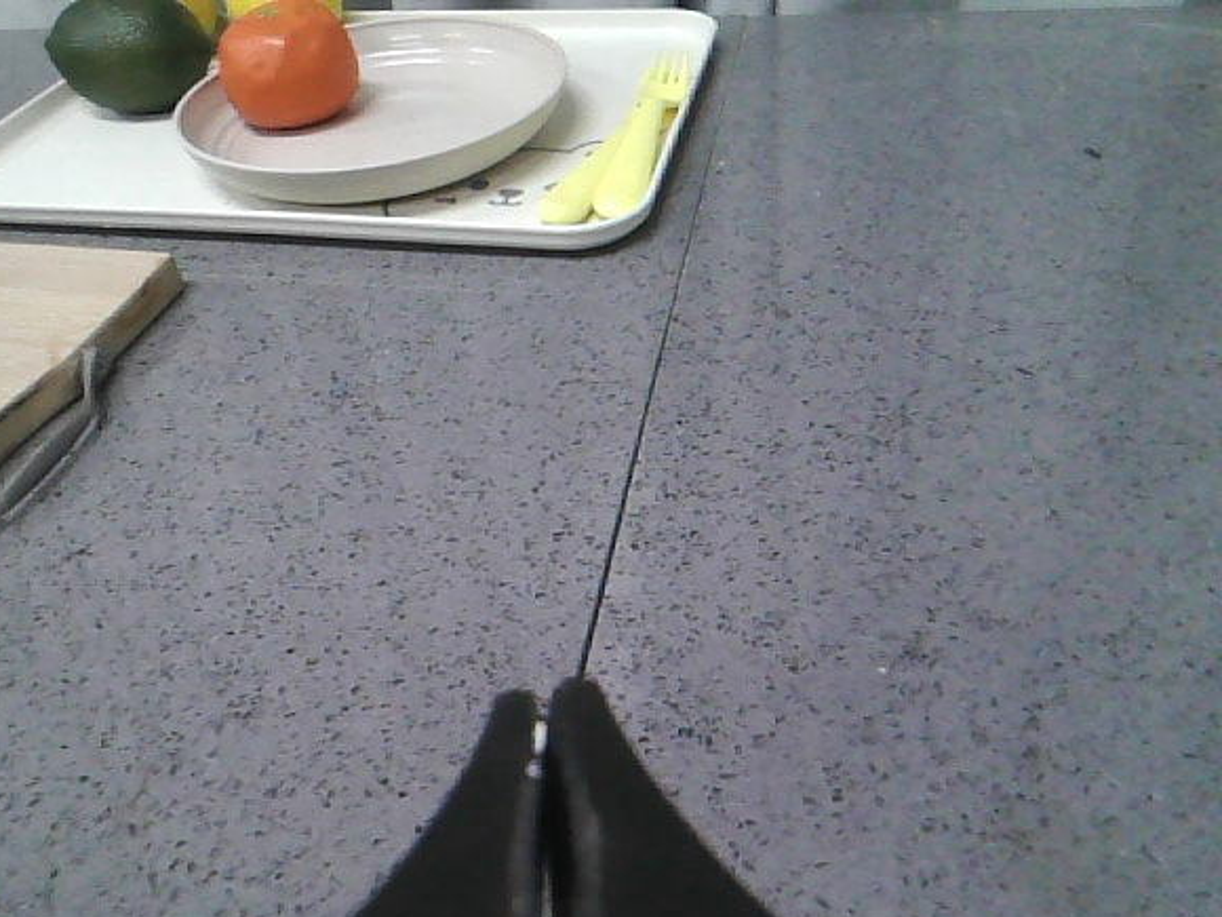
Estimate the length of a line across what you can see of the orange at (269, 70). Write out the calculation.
Physical size ≈ 6.9 cm
Edge pixels: (223, 86), (351, 43)
Size in pixels = √((351 - 223)² + (86 - 43)²) = 135 px
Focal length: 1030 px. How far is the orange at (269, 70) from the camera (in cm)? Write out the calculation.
Depth = focal length × physical size / size in pixels = 1030 × 6.9 / 135 = 52.6 cm
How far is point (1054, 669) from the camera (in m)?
0.266
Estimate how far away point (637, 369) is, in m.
0.379
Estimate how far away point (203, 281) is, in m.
0.455
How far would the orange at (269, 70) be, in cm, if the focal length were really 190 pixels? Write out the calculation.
Depth = focal length × physical size / size in pixels = 190 × 6.9 / 135 = 9.7 cm
